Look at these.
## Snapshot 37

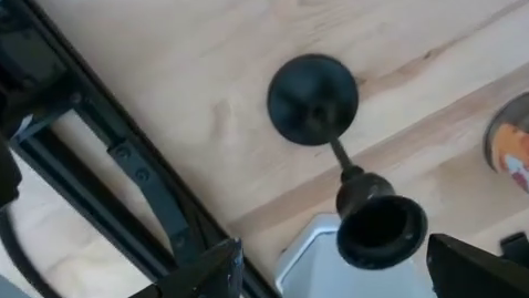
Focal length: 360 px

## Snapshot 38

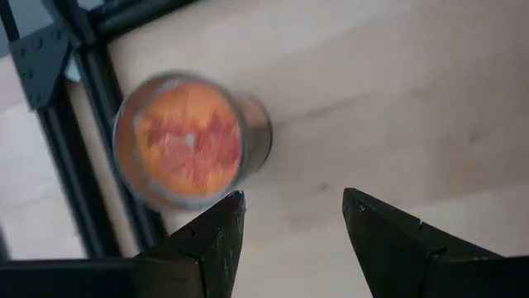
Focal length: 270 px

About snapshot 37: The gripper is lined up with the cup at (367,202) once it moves 15 mm right and 4 mm up.
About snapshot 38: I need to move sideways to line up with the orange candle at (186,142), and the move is 51 mm left.
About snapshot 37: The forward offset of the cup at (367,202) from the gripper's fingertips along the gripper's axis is 27 mm.
